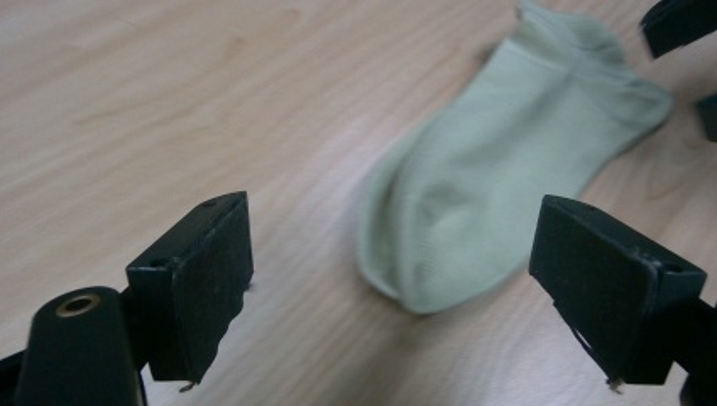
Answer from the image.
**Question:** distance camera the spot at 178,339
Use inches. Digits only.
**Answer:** 2.6

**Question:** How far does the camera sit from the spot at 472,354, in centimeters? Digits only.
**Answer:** 13.6

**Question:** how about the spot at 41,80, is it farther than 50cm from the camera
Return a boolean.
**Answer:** false

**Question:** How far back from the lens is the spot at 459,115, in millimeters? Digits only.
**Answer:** 170

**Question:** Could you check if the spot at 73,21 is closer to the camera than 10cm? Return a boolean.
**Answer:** false

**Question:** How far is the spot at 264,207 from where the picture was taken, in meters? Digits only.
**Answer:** 0.162

